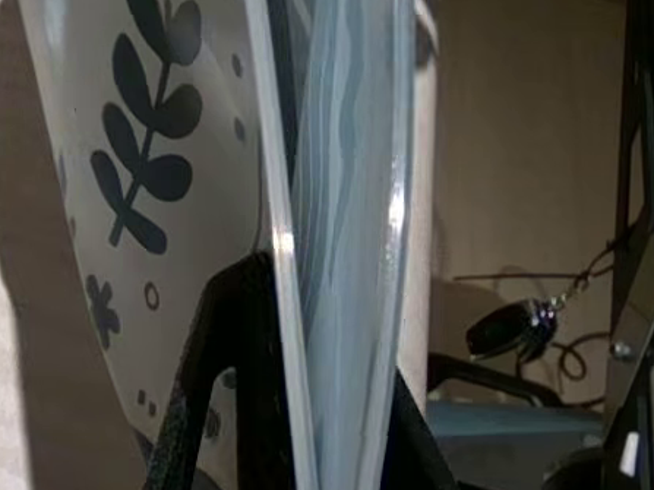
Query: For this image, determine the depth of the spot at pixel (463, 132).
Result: 4.6 ft
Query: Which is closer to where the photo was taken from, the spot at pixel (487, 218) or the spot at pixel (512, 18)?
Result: the spot at pixel (487, 218)
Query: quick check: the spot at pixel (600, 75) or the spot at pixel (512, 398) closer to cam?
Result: the spot at pixel (512, 398)
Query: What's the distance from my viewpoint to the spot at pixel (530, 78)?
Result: 5.0 ft
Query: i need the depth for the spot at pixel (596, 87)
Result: 5.1 ft
